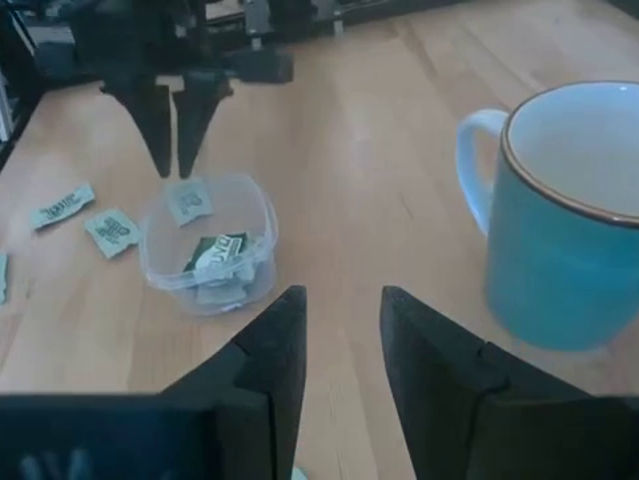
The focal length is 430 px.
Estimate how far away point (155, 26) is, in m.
0.243
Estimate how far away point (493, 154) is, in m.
0.360
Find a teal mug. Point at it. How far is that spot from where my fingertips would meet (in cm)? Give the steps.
Where the fingertips would meet: at (348, 313), depth ≈ 10.9 cm
Teal mug: at (605, 208), depth ≈ 15.7 cm
Ahead = object depth − fingertip depth = 15.7 − 10.9 = 4.8 cm
Right of the fingertips ≈ 9.9 cm
Down from the fingertips ≈ -3.0 cm
Total distance = √(ahead² + right² + down²) = √(4.8² + 9.9² + (-3.0)²) = 11.4 cm
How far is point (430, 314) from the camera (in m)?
0.087
